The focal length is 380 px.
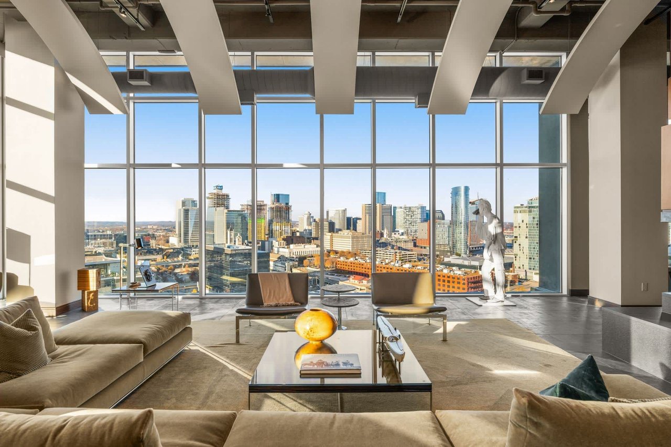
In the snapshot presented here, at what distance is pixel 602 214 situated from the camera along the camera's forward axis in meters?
6.54

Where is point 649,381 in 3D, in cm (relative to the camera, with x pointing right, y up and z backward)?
(287, -144, -345)

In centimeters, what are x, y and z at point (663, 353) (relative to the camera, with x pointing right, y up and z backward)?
(307, -122, -354)

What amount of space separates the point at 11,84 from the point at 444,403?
7.86 meters

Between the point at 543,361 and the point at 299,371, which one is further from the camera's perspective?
the point at 543,361

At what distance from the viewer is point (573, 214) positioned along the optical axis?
25.2 feet

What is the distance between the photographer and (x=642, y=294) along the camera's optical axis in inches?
242

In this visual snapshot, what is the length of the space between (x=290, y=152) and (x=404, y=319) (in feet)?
13.4

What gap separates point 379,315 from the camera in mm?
4465

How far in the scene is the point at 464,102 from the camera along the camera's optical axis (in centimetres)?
648

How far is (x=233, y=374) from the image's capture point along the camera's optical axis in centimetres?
367

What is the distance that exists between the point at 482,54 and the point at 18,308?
6349mm

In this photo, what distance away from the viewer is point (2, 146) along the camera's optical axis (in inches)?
246

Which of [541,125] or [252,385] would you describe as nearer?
[252,385]

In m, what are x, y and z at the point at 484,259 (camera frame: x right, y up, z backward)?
(2.87, -0.70, -7.28)

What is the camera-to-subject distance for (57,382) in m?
2.38

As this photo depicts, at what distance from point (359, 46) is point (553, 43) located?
12.3 ft

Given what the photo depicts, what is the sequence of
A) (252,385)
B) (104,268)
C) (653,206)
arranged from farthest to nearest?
(104,268) > (653,206) > (252,385)

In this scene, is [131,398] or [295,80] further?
[295,80]

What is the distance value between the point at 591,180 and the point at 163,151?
824cm

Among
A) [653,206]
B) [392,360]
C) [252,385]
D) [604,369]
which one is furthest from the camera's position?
[653,206]

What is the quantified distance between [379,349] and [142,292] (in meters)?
4.57

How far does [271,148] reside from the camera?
7.84 m
